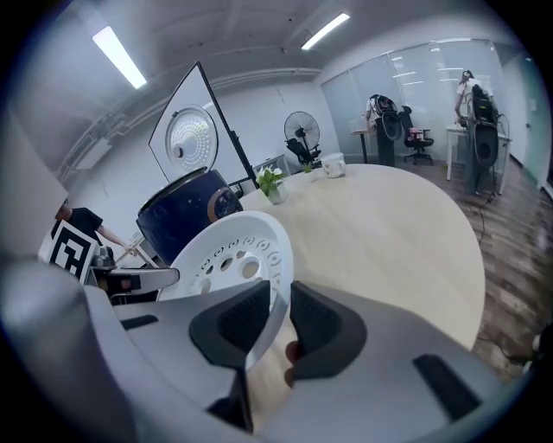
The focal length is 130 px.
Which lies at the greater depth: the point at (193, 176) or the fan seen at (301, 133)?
The fan seen at (301, 133).

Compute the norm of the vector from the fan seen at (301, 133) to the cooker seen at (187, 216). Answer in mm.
2645mm.

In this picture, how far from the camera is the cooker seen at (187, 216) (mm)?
233mm.

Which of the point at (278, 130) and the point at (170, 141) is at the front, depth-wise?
The point at (170, 141).

